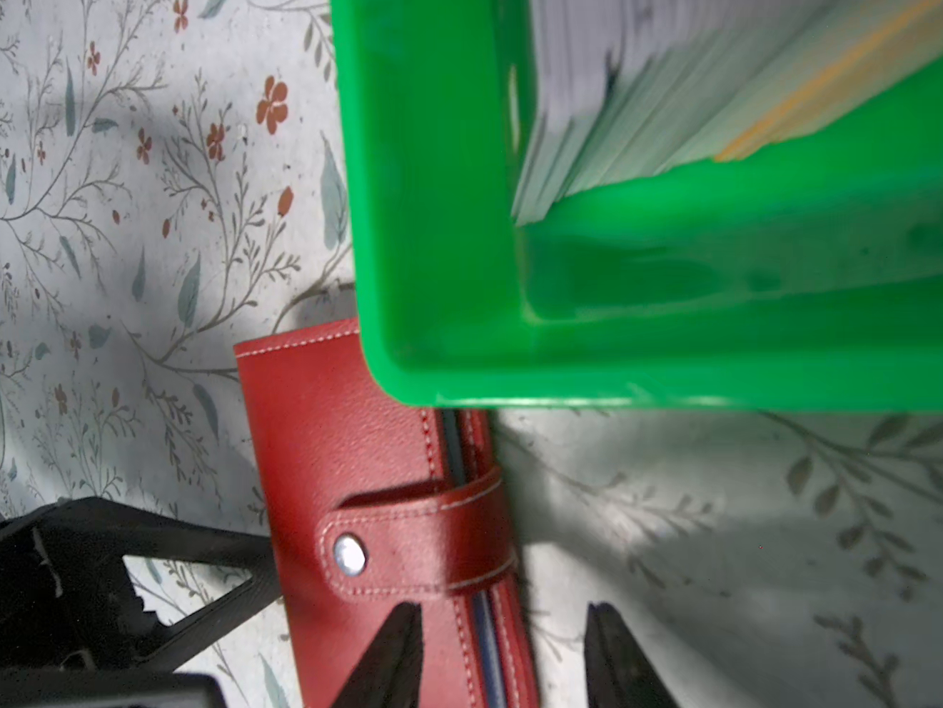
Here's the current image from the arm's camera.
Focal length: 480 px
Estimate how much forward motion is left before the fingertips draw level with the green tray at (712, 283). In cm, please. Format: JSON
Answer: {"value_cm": 2.2}
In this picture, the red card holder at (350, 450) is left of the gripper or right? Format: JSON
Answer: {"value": "left"}
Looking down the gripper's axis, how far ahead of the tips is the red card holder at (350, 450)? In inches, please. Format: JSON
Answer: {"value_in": 1.3}
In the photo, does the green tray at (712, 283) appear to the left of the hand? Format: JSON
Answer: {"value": false}
